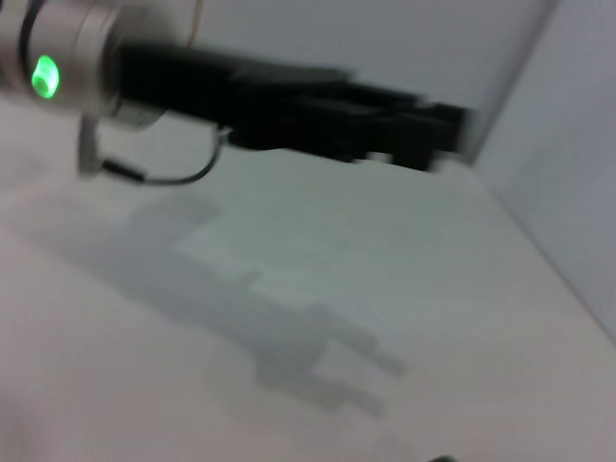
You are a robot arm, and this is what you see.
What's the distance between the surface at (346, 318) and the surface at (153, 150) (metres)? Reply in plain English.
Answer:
The real-world distance between the surface at (346, 318) and the surface at (153, 150) is approximately 0.260 m.
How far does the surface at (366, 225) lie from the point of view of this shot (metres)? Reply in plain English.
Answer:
The camera sees the surface at (366, 225) at a depth of 0.574 m.
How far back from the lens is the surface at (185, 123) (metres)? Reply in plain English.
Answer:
Judging by eye, the surface at (185, 123) is 0.626 m from the camera.
